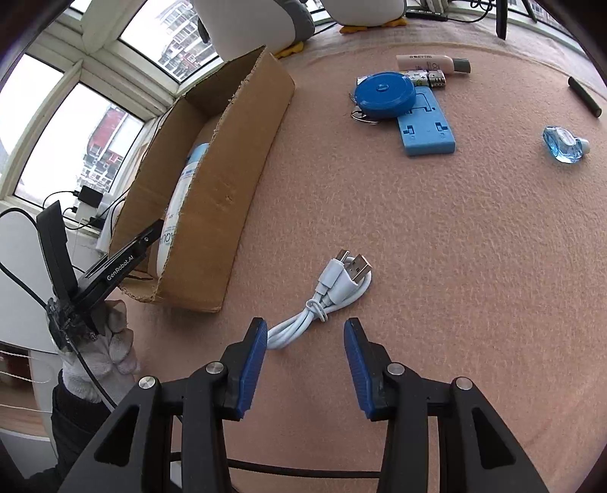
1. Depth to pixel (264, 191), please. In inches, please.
7.4 in, roughly.
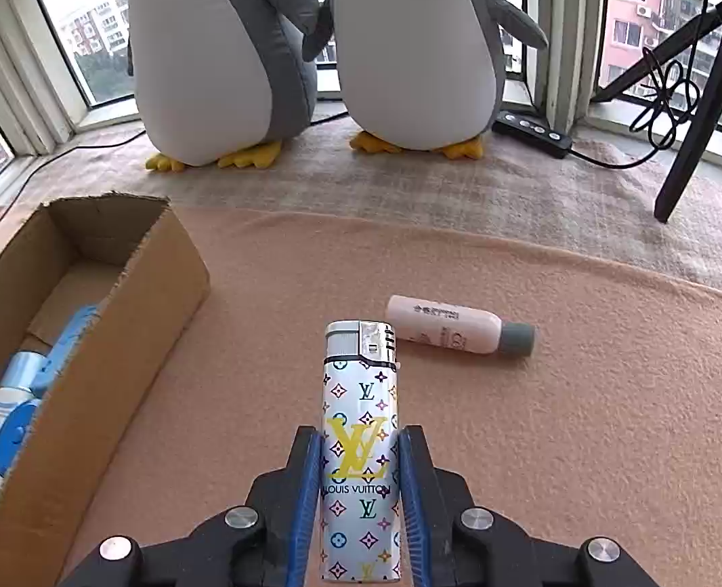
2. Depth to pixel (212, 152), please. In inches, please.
13.3 in, roughly.
